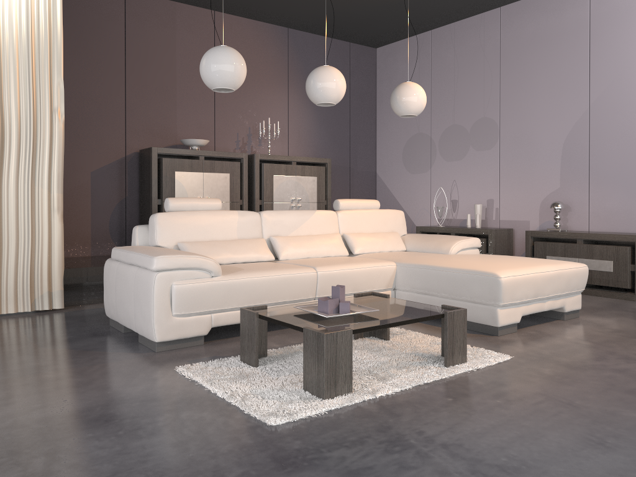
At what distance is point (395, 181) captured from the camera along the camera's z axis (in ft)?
24.3

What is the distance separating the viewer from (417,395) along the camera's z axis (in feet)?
7.59

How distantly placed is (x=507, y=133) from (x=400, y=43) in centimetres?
212

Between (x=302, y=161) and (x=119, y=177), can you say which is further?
(x=302, y=161)

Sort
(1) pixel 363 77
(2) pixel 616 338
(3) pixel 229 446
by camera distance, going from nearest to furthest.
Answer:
(3) pixel 229 446, (2) pixel 616 338, (1) pixel 363 77

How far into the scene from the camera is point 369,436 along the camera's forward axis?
1.91m

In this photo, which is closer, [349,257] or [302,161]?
[349,257]

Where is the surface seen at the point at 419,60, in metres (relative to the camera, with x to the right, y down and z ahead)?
(1.30, -1.93, 7.05)

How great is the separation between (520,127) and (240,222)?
3472 mm

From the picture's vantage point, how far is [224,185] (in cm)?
584

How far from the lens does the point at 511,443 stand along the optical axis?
1.85m

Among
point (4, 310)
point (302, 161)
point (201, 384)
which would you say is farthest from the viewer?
point (302, 161)

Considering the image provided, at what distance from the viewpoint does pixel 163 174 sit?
5441mm

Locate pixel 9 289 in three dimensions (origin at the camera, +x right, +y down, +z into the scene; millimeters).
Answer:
(-2242, 565, 3992)

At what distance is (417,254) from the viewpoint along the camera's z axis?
14.2 feet

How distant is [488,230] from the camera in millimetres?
5750

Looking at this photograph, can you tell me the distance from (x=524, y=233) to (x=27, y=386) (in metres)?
4.93

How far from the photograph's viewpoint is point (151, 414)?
211 centimetres

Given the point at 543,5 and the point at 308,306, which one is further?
the point at 543,5

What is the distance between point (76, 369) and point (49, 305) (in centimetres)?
169

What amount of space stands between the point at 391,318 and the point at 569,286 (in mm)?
1839

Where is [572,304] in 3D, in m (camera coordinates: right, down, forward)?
(1.78, 0.65, 3.85)

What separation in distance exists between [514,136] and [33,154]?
4657 mm
